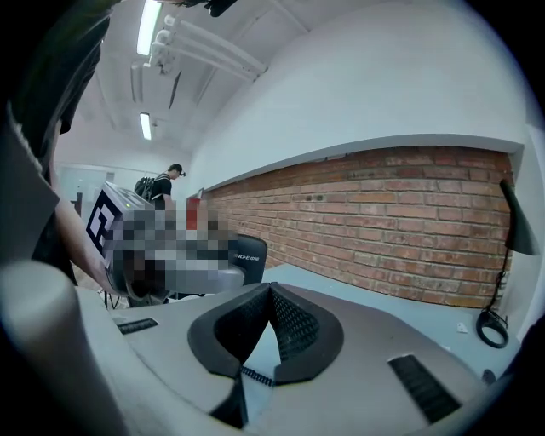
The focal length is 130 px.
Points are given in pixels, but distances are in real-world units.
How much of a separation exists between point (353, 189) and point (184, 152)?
491.8 centimetres

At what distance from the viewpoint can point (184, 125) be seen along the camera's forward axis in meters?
2.411

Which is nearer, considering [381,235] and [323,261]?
[381,235]

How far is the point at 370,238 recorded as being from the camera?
0.506 meters

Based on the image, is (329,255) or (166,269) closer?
(166,269)

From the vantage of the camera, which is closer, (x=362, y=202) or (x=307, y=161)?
(x=362, y=202)

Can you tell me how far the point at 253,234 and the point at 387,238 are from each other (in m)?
0.972

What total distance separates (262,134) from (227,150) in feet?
2.236

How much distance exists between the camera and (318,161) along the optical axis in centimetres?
71.8

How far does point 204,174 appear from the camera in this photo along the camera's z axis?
2060 millimetres

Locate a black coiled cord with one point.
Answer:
(253,374)

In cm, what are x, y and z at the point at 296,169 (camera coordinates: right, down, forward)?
(16.3, -33.4, 83.2)

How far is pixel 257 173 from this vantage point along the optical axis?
1.043 metres

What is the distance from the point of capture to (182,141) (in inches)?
121.42

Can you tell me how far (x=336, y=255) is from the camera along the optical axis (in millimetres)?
618

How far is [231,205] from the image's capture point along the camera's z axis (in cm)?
150.5

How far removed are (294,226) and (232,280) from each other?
0.750 meters

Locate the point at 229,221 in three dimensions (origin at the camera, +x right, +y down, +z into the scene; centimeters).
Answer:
(-52.6, 4.3, 152.2)
